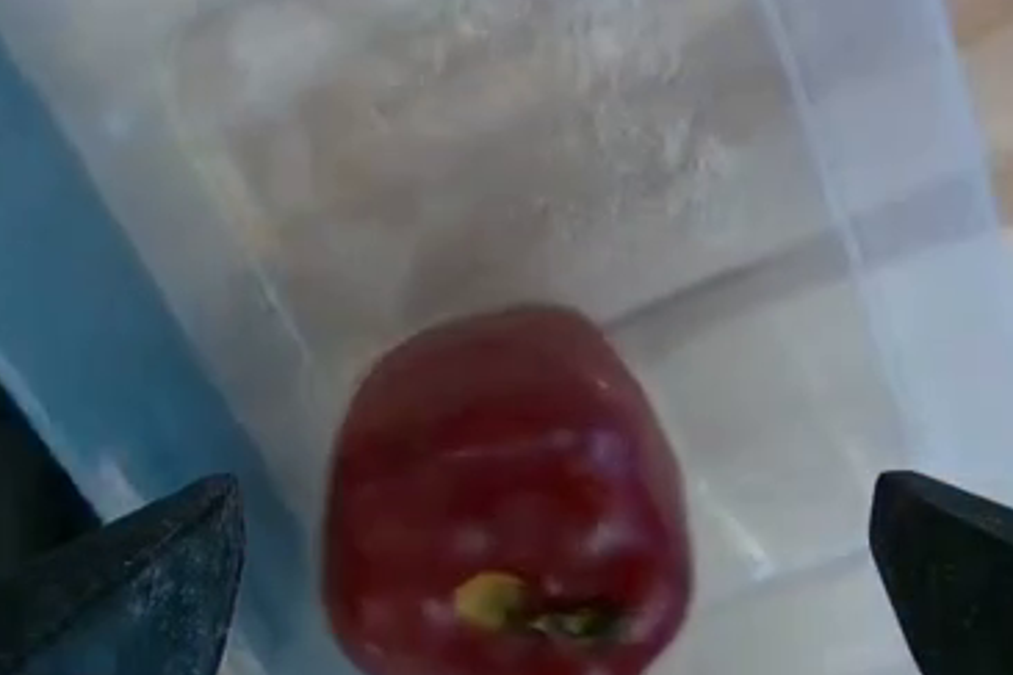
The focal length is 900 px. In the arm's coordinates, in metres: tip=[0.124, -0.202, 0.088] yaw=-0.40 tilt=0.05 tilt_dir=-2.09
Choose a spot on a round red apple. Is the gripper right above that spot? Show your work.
Round red apple: at (505, 526)
Going straight down, the gripper lands at: (546, 409)
Gap right in the picture ≈ -0.006 m
Gap up in the picture ≈ -0.016 m
Picture right, in the arm's axes = (cos(yaw), sin(yaw)) = (cos(-0.40), sin(-0.40)) = (0.921, -0.389)
Picture up, in the arm's axes = (-sin(yaw), cos(yaw)) = (0.389, 0.921)
Move = gap right * picture right + gap up * picture up = -0.006 * (0.921, -0.389) + (-0.016) * (0.389, 0.921) = (-0.012, -0.012) m
New position = tip + move = (0.124, -0.202) + (-0.012, -0.012) = (0.112, -0.214) m
Distance to move = sqrt((-0.012)^2 + (-0.012)^2) = 0.017 m
Lined up (within 0.02 m)? 0.017 < 0.02, so yes
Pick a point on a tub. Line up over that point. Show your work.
Tub: at (413, 183)
Going straight down, the gripper lands at: (546, 409)
Gap right in the picture ≈ -0.025 m
Gap up in the picture ≈ 0.019 m
Picture right, in the arm's axes = (cos(yaw), sin(yaw)) = (cos(-0.40), sin(-0.40)) = (0.921, -0.389)
Picture up, in the arm's axes = (-sin(yaw), cos(yaw)) = (0.389, 0.921)
Move = gap right * picture right + gap up * picture up = -0.025 * (0.921, -0.389) + 0.019 * (0.389, 0.921) = (-0.016, 0.027) m
New position = tip + move = (0.124, -0.202) + (-0.016, 0.027) = (0.108, -0.175) m
Distance to move = sqrt((-0.016)^2 + 0.027^2) = 0.031 m
Lined up before the move (within 0.02 m)? 0.031 >= 0.02, so no
